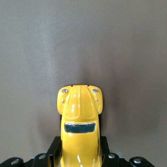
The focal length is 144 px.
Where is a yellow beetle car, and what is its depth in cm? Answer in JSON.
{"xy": [80, 129], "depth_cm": 13.3}
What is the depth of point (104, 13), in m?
0.151
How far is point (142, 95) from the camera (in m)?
0.165
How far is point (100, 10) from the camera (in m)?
0.151
